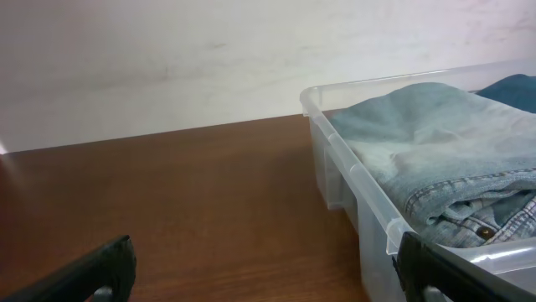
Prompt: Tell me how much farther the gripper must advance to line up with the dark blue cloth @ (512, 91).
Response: 27.0 cm.

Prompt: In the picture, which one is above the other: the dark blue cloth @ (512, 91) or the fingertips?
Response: The dark blue cloth @ (512, 91).

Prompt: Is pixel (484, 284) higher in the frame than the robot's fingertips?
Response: No.

